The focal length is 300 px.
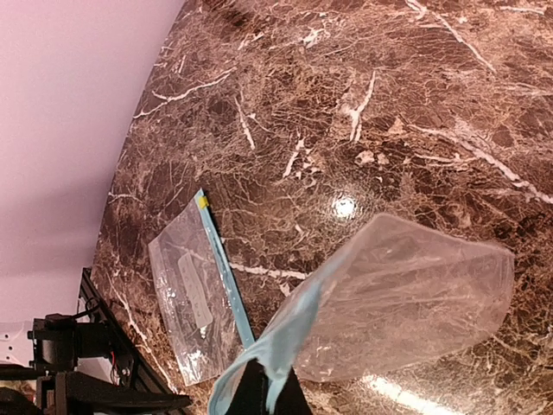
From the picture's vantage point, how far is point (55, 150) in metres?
0.473

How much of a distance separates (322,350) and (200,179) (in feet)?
0.777

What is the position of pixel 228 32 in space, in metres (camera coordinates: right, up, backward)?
(-0.060, 0.264, -0.390)

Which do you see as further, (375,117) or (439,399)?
(375,117)

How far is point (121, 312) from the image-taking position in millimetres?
430

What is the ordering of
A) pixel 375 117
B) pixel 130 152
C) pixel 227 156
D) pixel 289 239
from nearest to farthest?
pixel 375 117 < pixel 289 239 < pixel 227 156 < pixel 130 152

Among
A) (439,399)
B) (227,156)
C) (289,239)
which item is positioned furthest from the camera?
(227,156)

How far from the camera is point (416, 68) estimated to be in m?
0.209

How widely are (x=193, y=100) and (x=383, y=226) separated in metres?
0.321

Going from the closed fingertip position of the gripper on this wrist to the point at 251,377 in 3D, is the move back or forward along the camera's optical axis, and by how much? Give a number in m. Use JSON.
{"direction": "back", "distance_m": 0.021}

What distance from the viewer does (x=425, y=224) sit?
0.622 ft

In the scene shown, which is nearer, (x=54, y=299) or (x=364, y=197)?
(x=364, y=197)

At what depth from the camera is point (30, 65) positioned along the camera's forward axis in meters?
0.390

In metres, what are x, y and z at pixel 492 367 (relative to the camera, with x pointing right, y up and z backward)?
(0.149, -0.106, -0.138)

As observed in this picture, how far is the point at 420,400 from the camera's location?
0.162 m

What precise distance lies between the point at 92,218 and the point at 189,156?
344mm

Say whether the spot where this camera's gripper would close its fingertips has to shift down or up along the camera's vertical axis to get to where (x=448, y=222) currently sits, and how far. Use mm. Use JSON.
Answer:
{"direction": "up", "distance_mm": 42}

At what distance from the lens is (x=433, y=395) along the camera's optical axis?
157mm

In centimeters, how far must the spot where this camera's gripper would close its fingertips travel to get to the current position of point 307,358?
15.3

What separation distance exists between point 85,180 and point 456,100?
0.631 meters

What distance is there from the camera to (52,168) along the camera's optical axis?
0.475 meters

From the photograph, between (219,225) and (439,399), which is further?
(219,225)

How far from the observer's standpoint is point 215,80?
378 mm

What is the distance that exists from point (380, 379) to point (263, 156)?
0.229m

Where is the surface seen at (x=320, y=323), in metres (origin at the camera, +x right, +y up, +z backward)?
(0.041, -0.093, -0.223)

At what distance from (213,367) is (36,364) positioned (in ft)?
0.930

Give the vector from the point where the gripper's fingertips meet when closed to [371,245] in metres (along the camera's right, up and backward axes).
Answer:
(0.077, 0.024, -0.117)
